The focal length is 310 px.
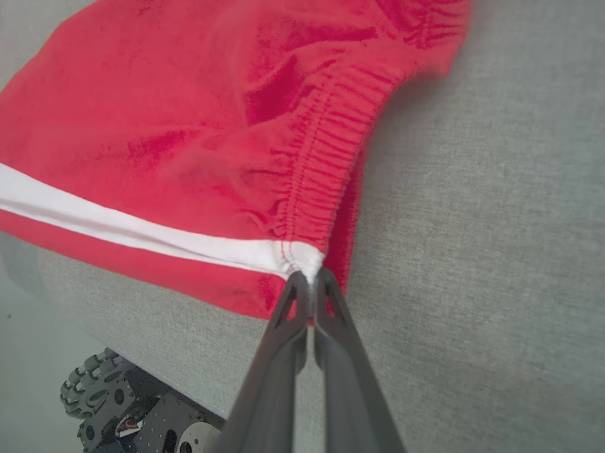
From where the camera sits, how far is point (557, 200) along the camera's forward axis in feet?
0.31

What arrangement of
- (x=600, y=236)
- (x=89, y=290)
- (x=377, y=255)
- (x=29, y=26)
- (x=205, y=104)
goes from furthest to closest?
(x=29, y=26)
(x=89, y=290)
(x=205, y=104)
(x=377, y=255)
(x=600, y=236)

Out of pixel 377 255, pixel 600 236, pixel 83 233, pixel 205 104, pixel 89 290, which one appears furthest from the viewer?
pixel 89 290

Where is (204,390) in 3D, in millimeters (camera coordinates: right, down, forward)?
(-50, 84, 159)

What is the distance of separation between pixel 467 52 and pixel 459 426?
13.0 centimetres

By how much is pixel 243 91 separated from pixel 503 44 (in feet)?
0.32

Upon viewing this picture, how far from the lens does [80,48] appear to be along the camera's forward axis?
0.21m

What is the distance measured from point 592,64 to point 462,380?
4.26 inches

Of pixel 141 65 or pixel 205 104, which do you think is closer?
pixel 205 104

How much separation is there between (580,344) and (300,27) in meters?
0.14

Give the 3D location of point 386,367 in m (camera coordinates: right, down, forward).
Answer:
(0.031, 0.052, 0.114)

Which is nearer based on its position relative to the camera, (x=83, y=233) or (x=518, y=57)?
(x=518, y=57)

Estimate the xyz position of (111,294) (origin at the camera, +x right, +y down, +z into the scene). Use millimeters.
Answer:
(-126, 45, 205)

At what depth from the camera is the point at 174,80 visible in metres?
0.17

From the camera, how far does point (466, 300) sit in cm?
10.4

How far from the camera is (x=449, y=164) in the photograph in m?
0.11

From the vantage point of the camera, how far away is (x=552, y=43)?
0.319 feet

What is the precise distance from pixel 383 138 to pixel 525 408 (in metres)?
0.10

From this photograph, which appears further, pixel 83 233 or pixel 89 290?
pixel 89 290

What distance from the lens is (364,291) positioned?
0.399 ft

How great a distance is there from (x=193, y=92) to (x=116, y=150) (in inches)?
2.11

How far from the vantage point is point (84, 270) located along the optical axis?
0.727ft

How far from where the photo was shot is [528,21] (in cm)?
10.1
